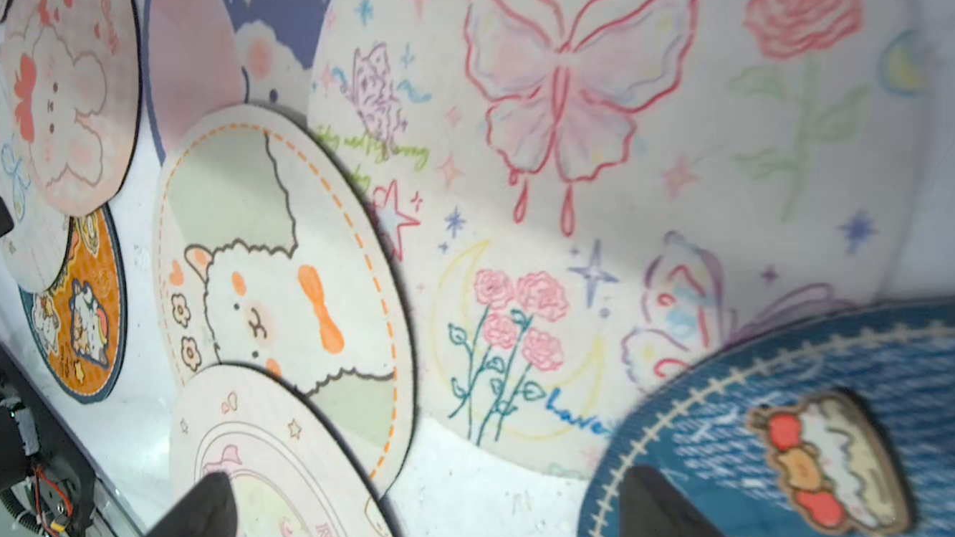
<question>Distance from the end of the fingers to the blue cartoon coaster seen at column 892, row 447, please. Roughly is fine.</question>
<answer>0.11 meters</answer>
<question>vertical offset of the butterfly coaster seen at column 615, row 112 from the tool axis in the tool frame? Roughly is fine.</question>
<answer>up: 0.05 meters</answer>
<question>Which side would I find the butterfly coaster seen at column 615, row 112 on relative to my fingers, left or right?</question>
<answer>right</answer>
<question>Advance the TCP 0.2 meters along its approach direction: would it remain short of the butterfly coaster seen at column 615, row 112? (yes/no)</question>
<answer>no</answer>
